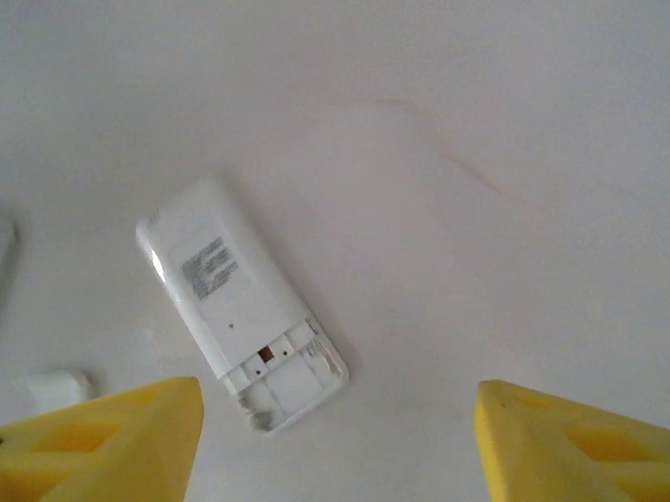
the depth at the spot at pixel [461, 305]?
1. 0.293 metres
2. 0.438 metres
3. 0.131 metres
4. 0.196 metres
4
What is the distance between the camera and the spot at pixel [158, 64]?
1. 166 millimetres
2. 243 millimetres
2
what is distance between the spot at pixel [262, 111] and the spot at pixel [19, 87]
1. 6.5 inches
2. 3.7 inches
1
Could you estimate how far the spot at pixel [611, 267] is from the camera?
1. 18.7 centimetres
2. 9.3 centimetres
1
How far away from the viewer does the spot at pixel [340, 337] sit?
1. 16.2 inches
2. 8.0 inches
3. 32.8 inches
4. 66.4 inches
2
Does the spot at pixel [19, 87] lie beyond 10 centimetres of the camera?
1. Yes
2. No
1
